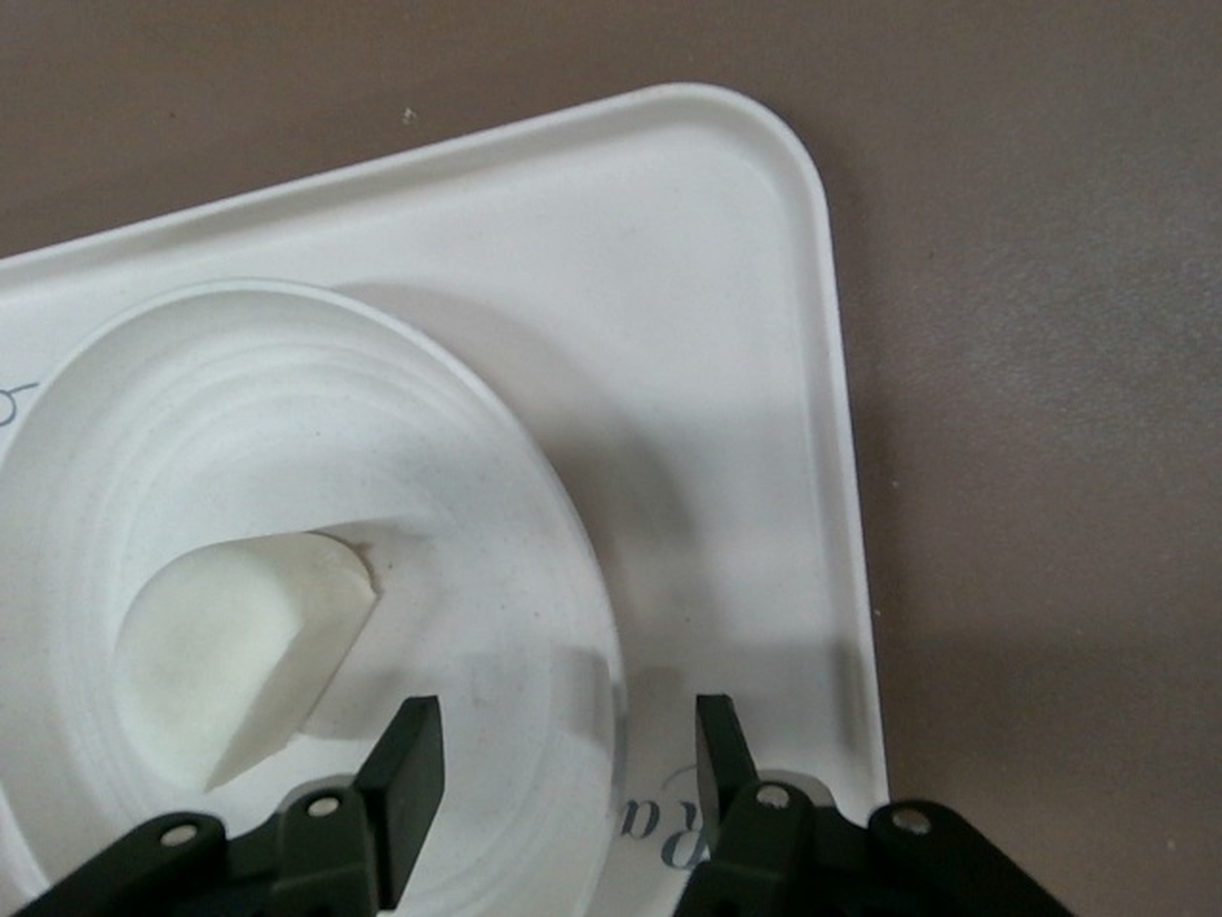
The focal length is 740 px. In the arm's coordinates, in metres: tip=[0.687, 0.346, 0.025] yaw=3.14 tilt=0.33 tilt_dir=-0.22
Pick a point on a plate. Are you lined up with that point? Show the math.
Plate: at (239, 409)
Where the gripper would land: (598, 697)
Gap right in the image ≈ -0.106 m
Gap up in the image ≈ 0.074 m
Image right, in the arm's axes = (cos(yaw), sin(yaw)) = (cos(3.14), sin(3.14)) = (-1.000, 0.002)
Image up, in the arm's axes = (-sin(yaw), cos(yaw)) = (-0.002, -1.000)
Move = gap right × image right + gap up × image up = -0.106 × (-1.000, 0.002) + 0.074 × (-0.002, -1.000) = (0.106, -0.074) m
Target = tip + move = (0.687, 0.346) + (0.106, -0.074) = (0.793, 0.272) m
Distance to move = √(0.106² + (-0.074)²) = 0.129 m
Lined up (within 0.02 m)? 0.129 ≥ 0.02, so no
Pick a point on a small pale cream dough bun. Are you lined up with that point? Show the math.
Small pale cream dough bun: at (235, 639)
Where the gripper would land: (598, 697)
Gap right in the image ≈ -0.074 m
Gap up in the image ≈ 0.020 m
Image right, in the arm's axes = (cos(yaw), sin(yaw)) = (cos(3.14), sin(3.14)) = (-1.000, 0.002)
Image up, in the arm's axes = (-sin(yaw), cos(yaw)) = (-0.002, -1.000)
Move = gap right × image right + gap up × image up = -0.074 × (-1.000, 0.002) + 0.020 × (-0.002, -1.000) = (0.074, -0.020) m
Target = tip + move = (0.687, 0.346) + (0.074, -0.020) = (0.761, 0.326) m
Distance to move = √(0.074² + (-0.020)²) = 0.077 m
Lined up (within 0.02 m)? 0.077 ≥ 0.02, so no
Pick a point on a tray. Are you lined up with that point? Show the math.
Tray: at (617, 256)
Where the gripper would land: (598, 697)
Gap right in the image ≈ 0.008 m
Gap up in the image ≈ 0.107 m
Image right, in the arm's axes = (cos(yaw), sin(yaw)) = (cos(3.14), sin(3.14)) = (-1.000, 0.002)
Image up, in the arm's axes = (-sin(yaw), cos(yaw)) = (-0.002, -1.000)
Move = gap right × image right + gap up × image up = 0.008 × (-1.000, 0.002) + 0.107 × (-0.002, -1.000) = (-0.008, -0.107) m
Target = tip + move = (0.687, 0.346) + (-0.008, -0.107) = (0.679, 0.239) m
Distance to move = √((-0.008)² + (-0.107)²) = 0.107 m
Lined up (within 0.02 m)? 0.107 ≥ 0.02, so no
